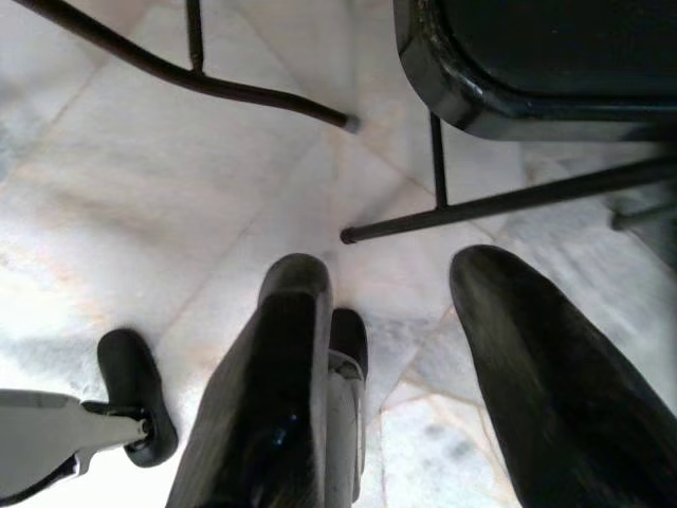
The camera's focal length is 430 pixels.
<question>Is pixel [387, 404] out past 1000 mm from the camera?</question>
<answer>Nope.</answer>
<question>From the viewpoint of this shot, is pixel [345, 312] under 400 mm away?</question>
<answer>Nope.</answer>
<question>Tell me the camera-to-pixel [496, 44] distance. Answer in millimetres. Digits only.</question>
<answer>242</answer>
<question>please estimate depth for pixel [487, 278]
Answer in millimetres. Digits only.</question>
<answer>84</answer>
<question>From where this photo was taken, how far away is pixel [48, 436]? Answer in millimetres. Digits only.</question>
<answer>385</answer>
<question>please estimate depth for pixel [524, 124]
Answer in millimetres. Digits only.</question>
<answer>259</answer>
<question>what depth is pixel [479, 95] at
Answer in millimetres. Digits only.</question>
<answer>246</answer>
